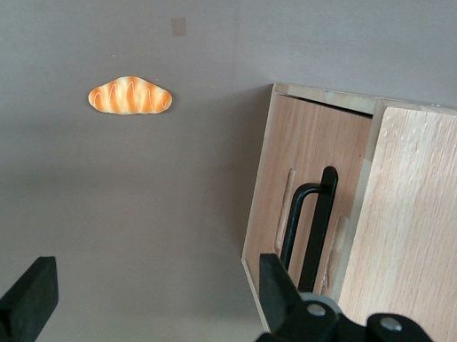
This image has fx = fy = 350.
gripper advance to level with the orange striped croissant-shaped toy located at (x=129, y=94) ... 40.6 centimetres.
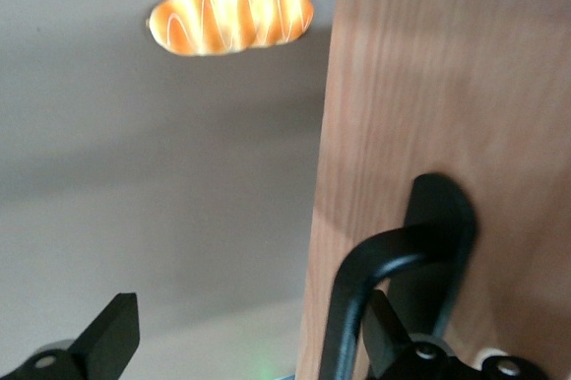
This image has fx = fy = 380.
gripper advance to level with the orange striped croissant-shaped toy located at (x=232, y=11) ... 15.4 centimetres.
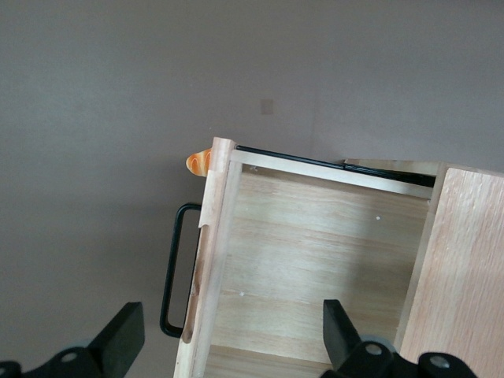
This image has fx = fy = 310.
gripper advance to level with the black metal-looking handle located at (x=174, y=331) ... 19.0 centimetres.
